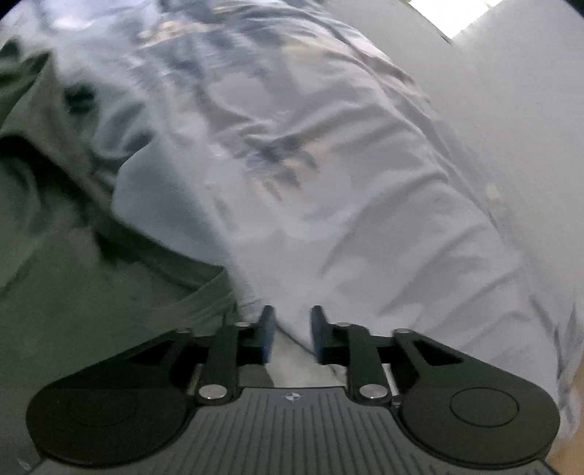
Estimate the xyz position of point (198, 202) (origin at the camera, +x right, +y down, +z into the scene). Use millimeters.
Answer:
(-73, -35, 204)

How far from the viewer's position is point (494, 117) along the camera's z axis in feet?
2.085

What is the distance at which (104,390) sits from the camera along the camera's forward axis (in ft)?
0.155

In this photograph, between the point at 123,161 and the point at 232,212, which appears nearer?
the point at 123,161

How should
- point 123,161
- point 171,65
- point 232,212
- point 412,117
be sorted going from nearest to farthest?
point 123,161 → point 232,212 → point 171,65 → point 412,117

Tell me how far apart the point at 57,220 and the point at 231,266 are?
0.136 meters

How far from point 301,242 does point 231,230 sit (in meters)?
0.100

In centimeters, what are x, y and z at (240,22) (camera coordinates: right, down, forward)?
(-10.7, -47.0, 42.0)

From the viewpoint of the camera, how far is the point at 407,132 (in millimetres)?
448

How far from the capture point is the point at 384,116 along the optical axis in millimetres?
431

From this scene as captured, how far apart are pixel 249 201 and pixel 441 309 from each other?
0.346 meters

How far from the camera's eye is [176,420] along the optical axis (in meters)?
0.044

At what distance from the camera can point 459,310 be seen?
0.394m

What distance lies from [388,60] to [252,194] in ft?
2.111

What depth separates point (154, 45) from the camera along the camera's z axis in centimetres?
34.1

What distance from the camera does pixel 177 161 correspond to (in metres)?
0.201

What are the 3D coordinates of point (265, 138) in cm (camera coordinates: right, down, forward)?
(-3.7, -15.8, 37.4)

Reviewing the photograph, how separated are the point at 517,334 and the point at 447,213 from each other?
287 mm

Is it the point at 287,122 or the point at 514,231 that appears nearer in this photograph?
the point at 287,122

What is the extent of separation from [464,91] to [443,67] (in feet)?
0.348

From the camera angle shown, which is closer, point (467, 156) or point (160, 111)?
point (160, 111)

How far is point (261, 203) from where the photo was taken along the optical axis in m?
0.338

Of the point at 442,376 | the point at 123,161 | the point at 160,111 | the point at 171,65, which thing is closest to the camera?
the point at 442,376
